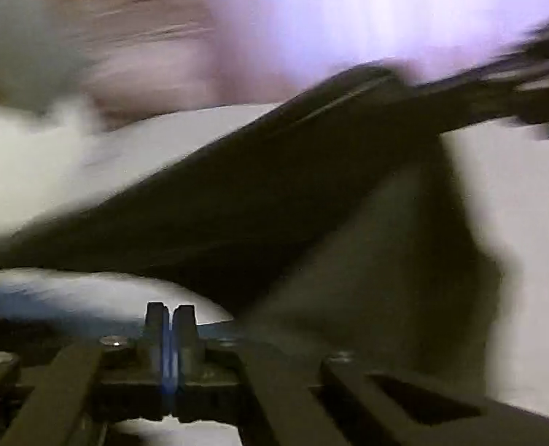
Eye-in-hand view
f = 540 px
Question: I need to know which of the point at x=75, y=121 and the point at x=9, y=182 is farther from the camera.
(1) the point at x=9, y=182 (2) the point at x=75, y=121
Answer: 2

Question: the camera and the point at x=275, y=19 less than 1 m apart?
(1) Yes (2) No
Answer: 2

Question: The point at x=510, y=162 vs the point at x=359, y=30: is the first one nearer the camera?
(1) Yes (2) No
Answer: 1

